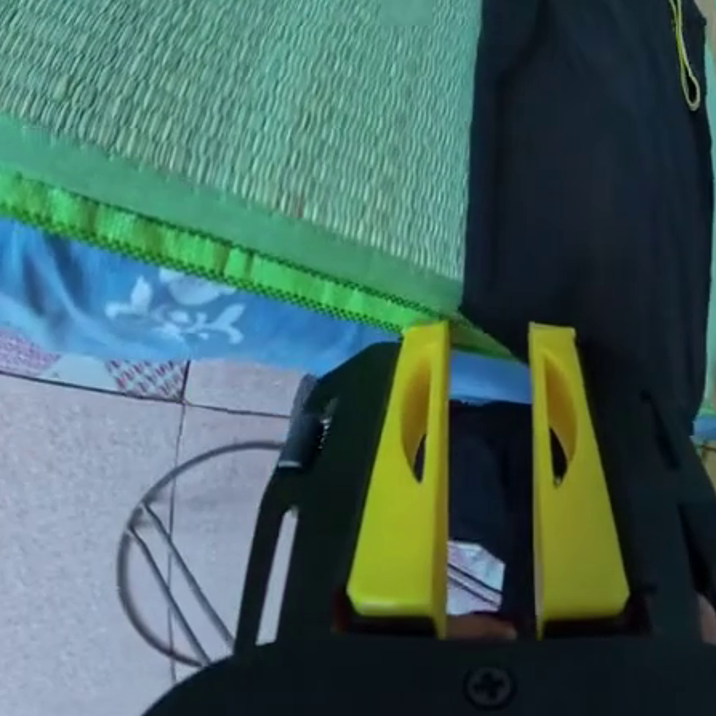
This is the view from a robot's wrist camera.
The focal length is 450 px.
<question>Quick one: depth of the spot at column 249, row 167, in inches? No need to be exact. Reply in plain English.</question>
<answer>5 inches, roughly.</answer>
<question>Which of these is closer to the viewer: the spot at column 574, row 522 or the spot at column 237, row 245? Reply in plain English.</question>
<answer>The spot at column 574, row 522 is nearer.</answer>
<question>I want to know how far the spot at column 574, row 522 is from the spot at column 143, row 154. Use inches. No need to be exact. Reply in plain English.</question>
<answer>Around 5 inches.</answer>
<question>Along the viewing direction, how far away is the spot at column 209, row 8, in inches? No need to be exact. Reply in plain English.</question>
<answer>Roughly 5 inches from the viewpoint.</answer>
<question>whats closer to the camera the spot at column 614, row 167 or the spot at column 143, row 154
Reply in plain English.</question>
<answer>The spot at column 143, row 154 is in front.</answer>
<question>In this picture, how far from the camera is the spot at column 633, row 489, in inches? No need to be exact. Reply in plain English.</question>
<answer>3 inches or so.</answer>
<question>How far do you reckon the spot at column 237, row 245 is from the spot at column 249, row 167, in inches? No need to be exact. Reply in plain English.</question>
<answer>approx 1 inch</answer>
